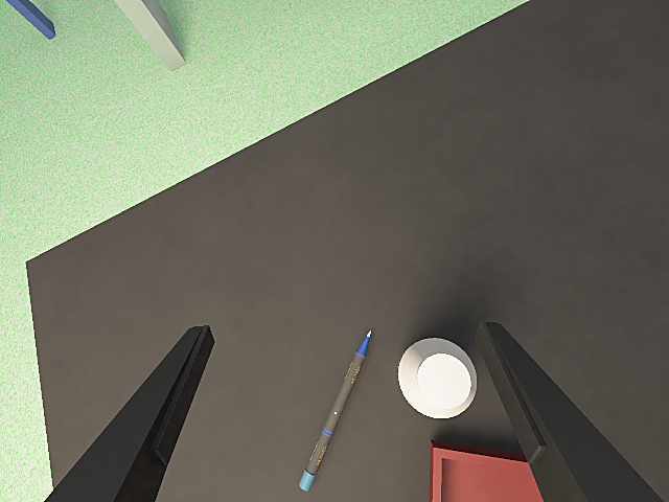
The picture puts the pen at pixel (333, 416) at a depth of 292 mm.
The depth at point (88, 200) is 1406 mm.
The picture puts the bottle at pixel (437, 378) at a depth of 196 mm.
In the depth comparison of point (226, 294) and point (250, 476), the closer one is point (250, 476).
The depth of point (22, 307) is 1302 mm.
